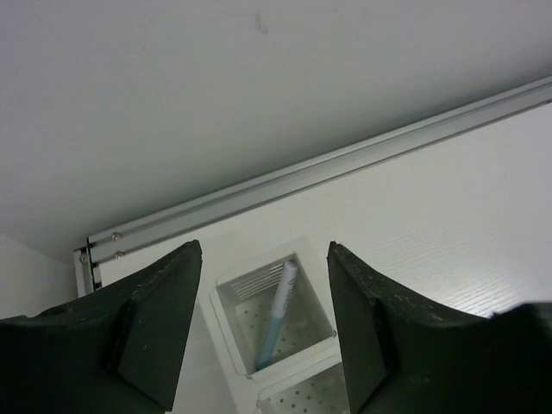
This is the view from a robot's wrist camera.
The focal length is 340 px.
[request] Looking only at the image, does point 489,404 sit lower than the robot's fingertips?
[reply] Yes.
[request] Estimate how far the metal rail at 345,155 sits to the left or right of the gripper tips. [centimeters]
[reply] Maybe 10.8 cm right.
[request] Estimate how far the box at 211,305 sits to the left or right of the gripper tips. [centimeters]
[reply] Maybe 4.8 cm left.
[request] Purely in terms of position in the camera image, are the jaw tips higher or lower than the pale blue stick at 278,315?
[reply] In the camera image, the jaw tips appear higher than the pale blue stick at 278,315.
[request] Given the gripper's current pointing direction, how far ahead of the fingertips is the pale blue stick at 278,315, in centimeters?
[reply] Roughly 4.3 cm ahead of the tips.
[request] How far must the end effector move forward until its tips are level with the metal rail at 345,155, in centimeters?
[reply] About 30.1 cm.
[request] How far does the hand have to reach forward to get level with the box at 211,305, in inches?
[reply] 1.3 in more.
